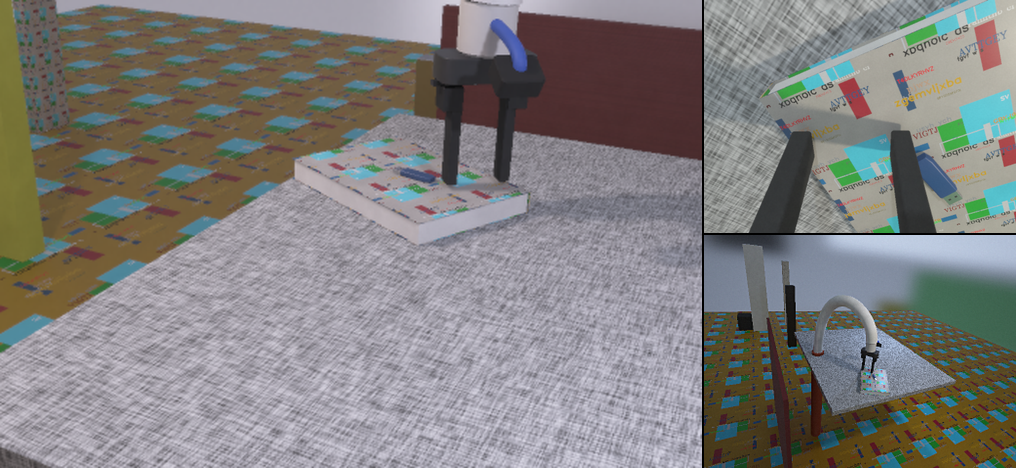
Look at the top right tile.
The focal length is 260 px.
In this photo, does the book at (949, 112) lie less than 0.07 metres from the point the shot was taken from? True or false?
False.
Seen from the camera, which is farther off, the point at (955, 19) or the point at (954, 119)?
The point at (954, 119) is the more distant one.
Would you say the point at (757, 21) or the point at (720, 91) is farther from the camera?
The point at (720, 91) is the farther one.
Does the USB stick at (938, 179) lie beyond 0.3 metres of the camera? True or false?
False.
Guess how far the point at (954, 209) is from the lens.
0.208 metres or so.
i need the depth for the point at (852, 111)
Its depth is about 0.162 metres.
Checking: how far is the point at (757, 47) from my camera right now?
Close to 0.169 metres.
